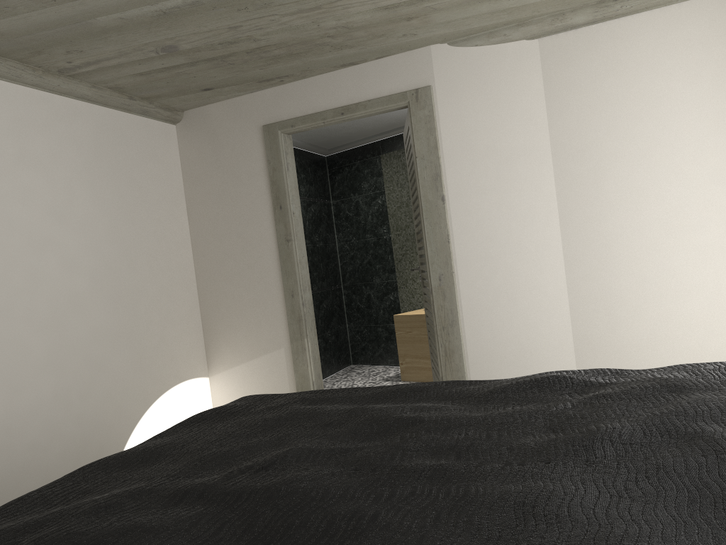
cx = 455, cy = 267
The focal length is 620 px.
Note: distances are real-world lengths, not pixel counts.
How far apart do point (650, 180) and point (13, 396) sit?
4.03 meters

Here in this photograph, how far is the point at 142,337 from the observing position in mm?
4638

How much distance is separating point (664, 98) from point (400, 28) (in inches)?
67.9

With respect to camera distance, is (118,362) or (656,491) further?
(118,362)

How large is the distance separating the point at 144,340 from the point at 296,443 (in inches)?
127

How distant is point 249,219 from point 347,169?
3084 millimetres

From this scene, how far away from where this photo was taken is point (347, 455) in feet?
5.93

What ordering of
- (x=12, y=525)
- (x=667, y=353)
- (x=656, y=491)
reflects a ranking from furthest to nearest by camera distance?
(x=667, y=353) > (x=12, y=525) > (x=656, y=491)

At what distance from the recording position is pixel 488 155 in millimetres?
4276

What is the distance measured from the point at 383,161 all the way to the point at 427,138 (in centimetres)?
329

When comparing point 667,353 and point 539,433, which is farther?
point 667,353

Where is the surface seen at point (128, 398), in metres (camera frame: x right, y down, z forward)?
(-2.34, 0.93, 4.43)

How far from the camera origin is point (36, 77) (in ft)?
12.7

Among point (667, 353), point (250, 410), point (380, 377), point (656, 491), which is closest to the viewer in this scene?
point (656, 491)

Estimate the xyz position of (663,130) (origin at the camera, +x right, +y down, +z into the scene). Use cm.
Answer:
(131, -87, 390)

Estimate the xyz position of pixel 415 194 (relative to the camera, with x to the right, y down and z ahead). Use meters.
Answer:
(-0.32, -0.58, 4.90)

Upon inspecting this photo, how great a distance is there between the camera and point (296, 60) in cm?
431

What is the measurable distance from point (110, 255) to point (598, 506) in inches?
166

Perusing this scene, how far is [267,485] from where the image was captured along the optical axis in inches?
62.5

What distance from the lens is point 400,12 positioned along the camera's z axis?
3682mm

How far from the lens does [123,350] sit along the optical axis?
4431 mm

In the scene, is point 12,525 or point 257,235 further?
point 257,235

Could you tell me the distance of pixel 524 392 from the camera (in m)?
2.31
